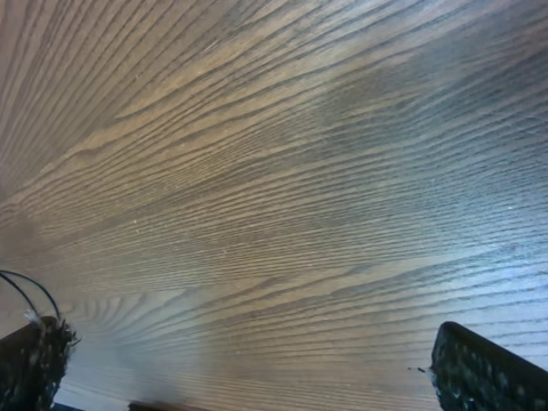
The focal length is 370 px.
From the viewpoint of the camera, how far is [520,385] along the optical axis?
0.222 ft

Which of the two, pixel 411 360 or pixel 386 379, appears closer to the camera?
pixel 411 360

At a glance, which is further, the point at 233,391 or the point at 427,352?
the point at 233,391

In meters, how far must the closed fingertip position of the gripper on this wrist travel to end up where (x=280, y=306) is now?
0.213

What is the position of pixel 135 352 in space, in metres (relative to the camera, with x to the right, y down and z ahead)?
(-0.184, 0.194, 0.480)

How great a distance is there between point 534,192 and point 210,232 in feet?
0.694

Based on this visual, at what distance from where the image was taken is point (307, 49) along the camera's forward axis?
193 millimetres

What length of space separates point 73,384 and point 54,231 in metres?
0.435

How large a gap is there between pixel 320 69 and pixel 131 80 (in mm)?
139

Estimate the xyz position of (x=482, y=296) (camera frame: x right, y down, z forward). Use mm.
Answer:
(120, 52, 218)

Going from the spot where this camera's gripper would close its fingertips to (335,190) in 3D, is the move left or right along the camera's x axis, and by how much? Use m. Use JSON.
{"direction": "right", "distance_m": 0.042}

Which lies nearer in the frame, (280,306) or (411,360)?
(411,360)

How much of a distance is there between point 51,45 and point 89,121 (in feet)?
0.202

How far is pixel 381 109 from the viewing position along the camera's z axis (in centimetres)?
19.1

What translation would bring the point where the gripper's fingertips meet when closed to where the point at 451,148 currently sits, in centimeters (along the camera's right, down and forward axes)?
(9.2, -6.2, 9.1)

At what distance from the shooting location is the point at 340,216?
0.768 feet

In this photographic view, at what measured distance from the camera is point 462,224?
202mm

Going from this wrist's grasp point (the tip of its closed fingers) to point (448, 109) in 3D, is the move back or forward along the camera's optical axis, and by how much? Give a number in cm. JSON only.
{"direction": "forward", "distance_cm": 8.3}

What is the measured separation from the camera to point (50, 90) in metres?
0.300

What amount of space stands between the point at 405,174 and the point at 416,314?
0.100m

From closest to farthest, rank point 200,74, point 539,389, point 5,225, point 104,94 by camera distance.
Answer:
point 539,389
point 200,74
point 104,94
point 5,225

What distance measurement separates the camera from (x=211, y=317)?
0.356 m

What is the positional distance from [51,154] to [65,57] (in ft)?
0.361

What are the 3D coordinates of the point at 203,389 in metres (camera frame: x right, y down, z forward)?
(-0.085, 0.222, 0.441)

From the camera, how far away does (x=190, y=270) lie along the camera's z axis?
0.333 m

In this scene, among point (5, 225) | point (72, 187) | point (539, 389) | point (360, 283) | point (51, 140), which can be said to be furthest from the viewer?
point (5, 225)

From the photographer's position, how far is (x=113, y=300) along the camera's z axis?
435 millimetres
